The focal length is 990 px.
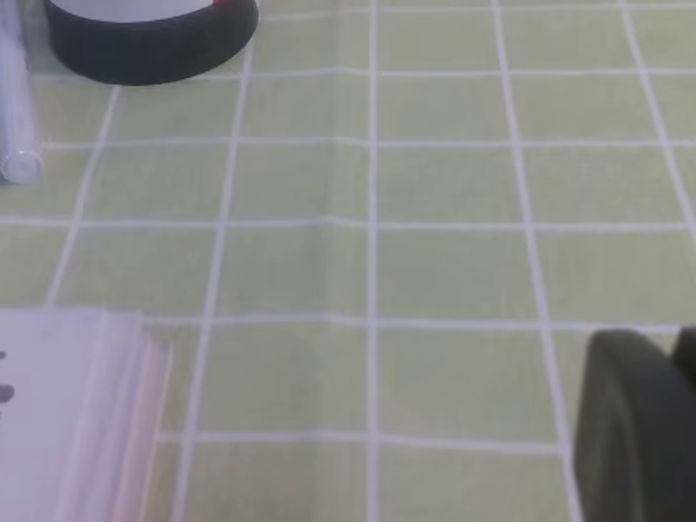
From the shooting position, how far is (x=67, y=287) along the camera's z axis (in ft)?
0.942

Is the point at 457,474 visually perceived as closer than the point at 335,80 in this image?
Yes

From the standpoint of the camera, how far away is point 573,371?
0.265 m

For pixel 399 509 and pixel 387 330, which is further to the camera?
pixel 387 330

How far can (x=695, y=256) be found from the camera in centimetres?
29.4

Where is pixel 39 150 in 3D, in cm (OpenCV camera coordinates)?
(-10.3, -3.7, 32.5)

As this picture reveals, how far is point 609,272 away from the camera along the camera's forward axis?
290 millimetres

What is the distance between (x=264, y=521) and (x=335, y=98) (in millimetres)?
164

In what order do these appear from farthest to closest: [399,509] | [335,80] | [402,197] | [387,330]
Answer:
[335,80]
[402,197]
[387,330]
[399,509]

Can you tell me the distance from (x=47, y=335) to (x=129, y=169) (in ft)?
0.268

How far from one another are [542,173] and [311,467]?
0.422 ft

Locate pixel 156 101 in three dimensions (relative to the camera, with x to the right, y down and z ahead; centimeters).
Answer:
(-6.8, -5.7, 34.8)

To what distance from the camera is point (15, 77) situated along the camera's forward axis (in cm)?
34.5

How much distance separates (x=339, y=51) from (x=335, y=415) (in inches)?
6.38

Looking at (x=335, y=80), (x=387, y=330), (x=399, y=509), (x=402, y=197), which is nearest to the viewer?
(x=399, y=509)

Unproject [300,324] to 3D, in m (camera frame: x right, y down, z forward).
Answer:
(-0.013, 0.018, 0.277)

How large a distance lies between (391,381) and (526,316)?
0.044m

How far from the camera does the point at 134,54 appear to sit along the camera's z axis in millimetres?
344

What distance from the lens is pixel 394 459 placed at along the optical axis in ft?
0.811

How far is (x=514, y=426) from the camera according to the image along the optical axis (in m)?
0.254

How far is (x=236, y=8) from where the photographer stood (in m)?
0.349

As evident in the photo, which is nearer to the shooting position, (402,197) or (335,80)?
(402,197)
